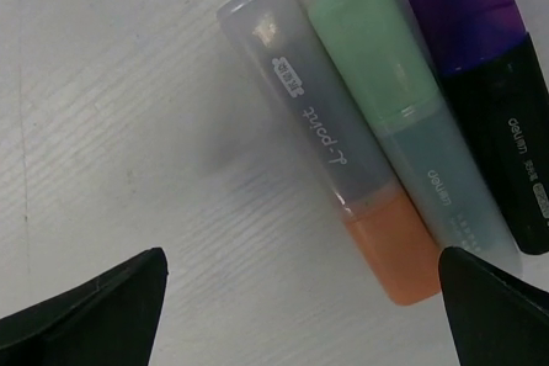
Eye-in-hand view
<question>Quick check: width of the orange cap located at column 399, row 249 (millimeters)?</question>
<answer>My estimate is 23 millimeters.</answer>
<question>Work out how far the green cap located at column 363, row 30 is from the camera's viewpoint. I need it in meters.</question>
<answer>Somewhere near 0.136 meters.</answer>
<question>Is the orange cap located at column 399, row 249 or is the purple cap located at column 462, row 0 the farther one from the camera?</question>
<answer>The orange cap is the farther one.</answer>
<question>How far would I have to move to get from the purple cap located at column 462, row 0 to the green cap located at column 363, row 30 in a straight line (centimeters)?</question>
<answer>Looks like 2.8 centimeters.</answer>
